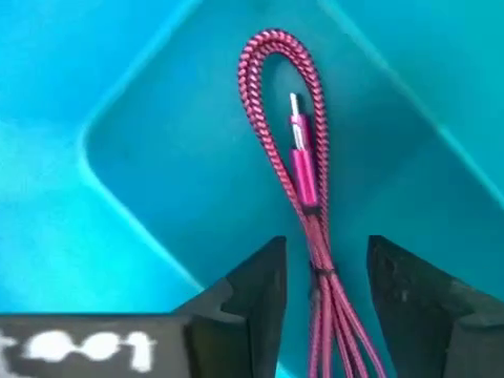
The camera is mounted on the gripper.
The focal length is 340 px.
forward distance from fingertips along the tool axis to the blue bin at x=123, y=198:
0.036 meters
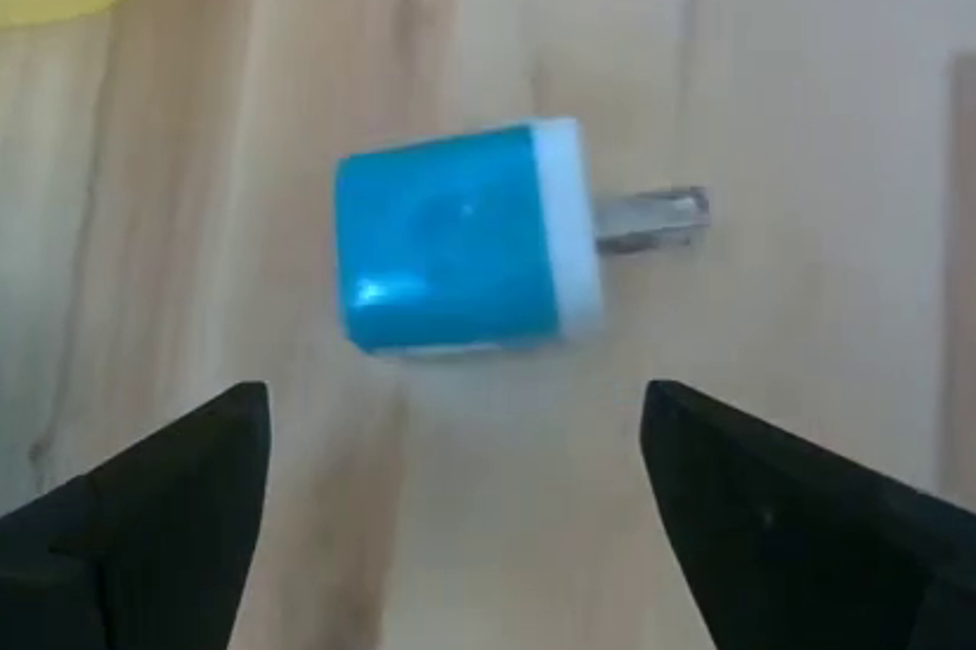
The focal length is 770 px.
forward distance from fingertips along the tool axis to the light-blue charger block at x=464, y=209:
0.018 meters
